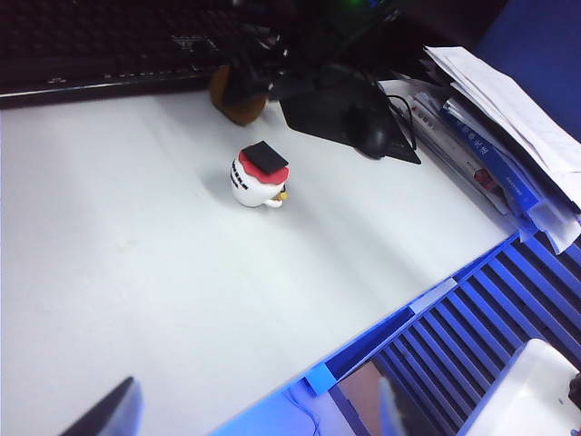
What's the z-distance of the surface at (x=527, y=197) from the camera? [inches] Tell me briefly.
25.5 inches or so.

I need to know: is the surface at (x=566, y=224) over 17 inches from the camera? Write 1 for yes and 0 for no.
1

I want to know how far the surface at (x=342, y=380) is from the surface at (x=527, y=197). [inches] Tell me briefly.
It comes to 31.3 inches.

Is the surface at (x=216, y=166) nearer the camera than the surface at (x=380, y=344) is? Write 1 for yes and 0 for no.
1

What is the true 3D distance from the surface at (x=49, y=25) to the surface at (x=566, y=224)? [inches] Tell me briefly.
I'd say 28.7 inches.

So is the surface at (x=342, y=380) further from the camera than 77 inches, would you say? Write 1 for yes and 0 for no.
0

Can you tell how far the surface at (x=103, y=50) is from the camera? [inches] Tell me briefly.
16.1 inches, roughly.

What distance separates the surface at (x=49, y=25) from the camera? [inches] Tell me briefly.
Close to 15.4 inches.

